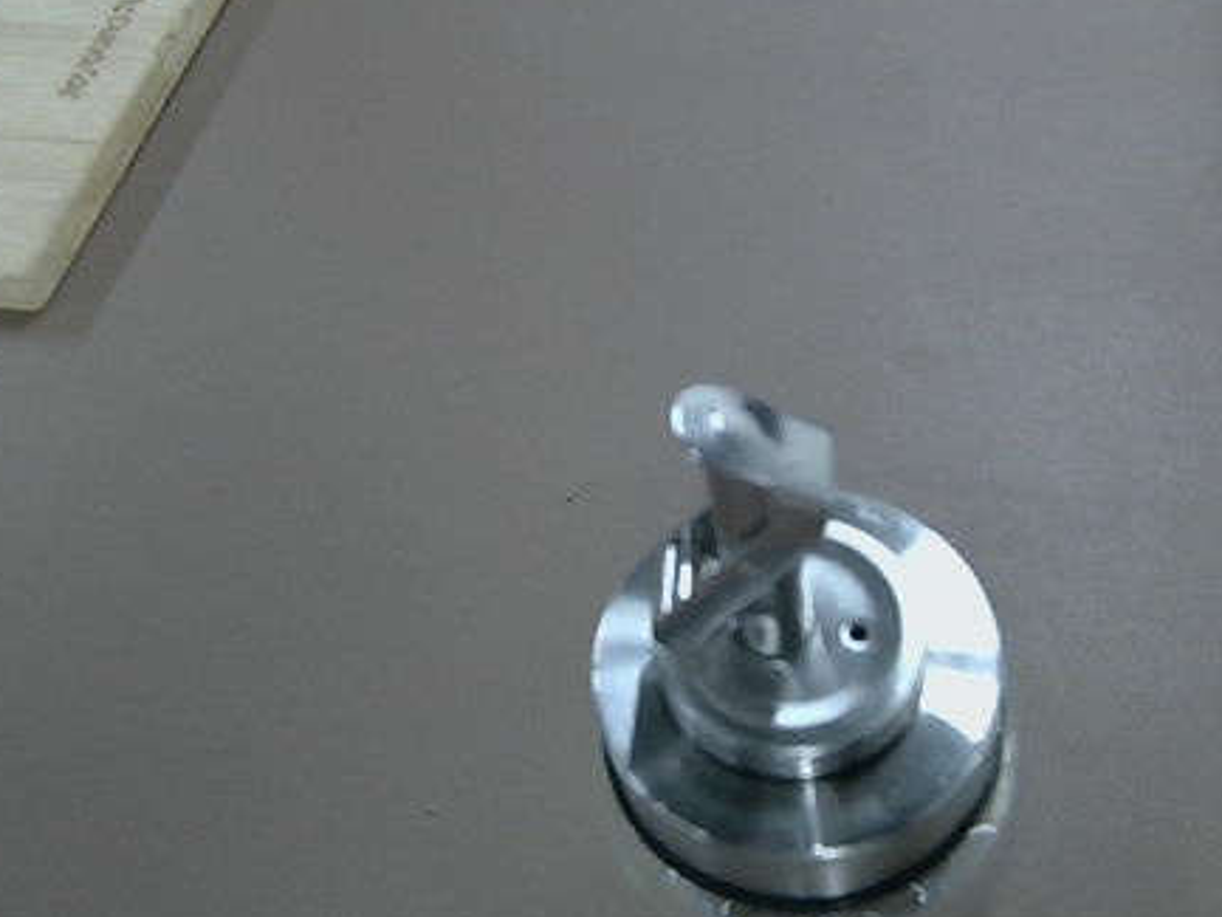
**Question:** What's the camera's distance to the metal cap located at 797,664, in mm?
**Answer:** About 149 mm from the camera.

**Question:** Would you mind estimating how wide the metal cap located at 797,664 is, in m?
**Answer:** About 0.05 m.

